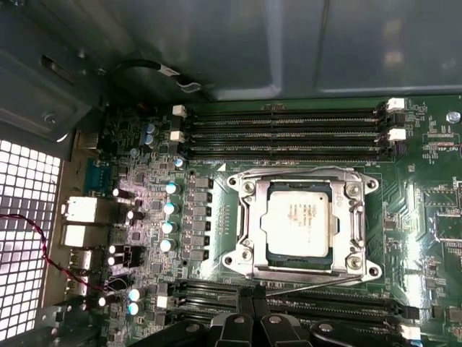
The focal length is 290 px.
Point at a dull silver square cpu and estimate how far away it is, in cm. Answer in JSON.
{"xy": [299, 221], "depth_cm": 18.7}
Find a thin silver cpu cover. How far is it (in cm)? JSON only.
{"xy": [253, 224], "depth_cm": 19.5}
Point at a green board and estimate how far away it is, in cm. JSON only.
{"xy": [426, 238], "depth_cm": 17.8}
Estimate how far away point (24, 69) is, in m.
0.14
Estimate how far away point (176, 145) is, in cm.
20.3
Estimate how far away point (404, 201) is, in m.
0.18
